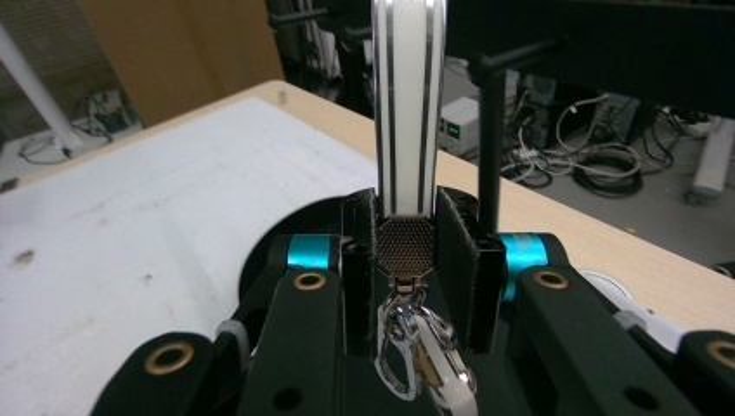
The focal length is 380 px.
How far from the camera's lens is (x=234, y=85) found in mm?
1922

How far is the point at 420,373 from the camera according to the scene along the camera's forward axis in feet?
0.307

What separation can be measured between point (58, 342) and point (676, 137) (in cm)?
205.5

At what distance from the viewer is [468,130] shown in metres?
1.581

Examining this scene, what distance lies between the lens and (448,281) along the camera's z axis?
3.39 inches

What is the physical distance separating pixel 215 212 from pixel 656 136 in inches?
74.37

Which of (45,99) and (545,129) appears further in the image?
(45,99)

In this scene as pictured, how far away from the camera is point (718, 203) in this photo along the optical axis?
49.60 inches

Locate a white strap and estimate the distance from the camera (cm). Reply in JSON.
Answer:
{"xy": [408, 104], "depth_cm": 7.9}

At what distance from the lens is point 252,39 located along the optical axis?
6.104 ft

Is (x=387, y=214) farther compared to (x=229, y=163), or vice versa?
(x=229, y=163)

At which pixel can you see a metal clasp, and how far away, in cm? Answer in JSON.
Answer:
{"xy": [416, 356], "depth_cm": 9.4}

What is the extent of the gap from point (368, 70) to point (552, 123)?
0.780 m

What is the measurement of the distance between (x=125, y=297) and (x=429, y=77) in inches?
13.06

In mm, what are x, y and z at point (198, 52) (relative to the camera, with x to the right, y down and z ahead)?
(-793, -728, 1763)

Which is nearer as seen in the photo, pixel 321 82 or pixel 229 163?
pixel 229 163

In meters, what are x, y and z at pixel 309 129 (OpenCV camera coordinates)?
(-0.077, -0.105, 0.504)

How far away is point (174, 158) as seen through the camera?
1.615ft

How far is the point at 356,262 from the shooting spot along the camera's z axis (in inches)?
2.85
